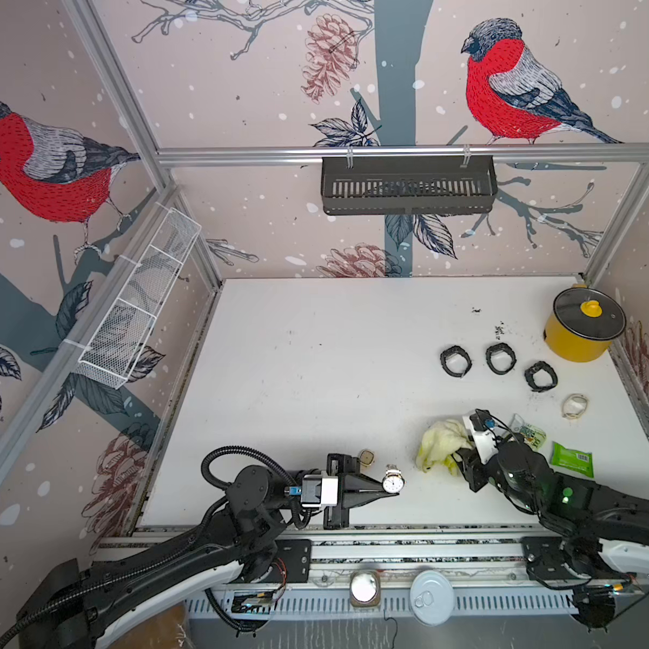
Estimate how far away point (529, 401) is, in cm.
97.2
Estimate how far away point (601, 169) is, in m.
1.001
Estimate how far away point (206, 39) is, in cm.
78.4
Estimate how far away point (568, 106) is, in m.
0.890
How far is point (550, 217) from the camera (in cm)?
112.1
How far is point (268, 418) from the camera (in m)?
0.963
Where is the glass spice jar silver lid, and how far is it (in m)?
(365, 583), 0.635 m
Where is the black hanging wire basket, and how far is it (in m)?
(376, 186), 1.083 m
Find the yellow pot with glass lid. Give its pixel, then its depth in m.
(581, 323), 0.985 m
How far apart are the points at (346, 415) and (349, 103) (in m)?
0.720
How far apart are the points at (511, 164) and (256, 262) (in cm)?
79.2
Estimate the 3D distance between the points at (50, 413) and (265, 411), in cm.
41.2
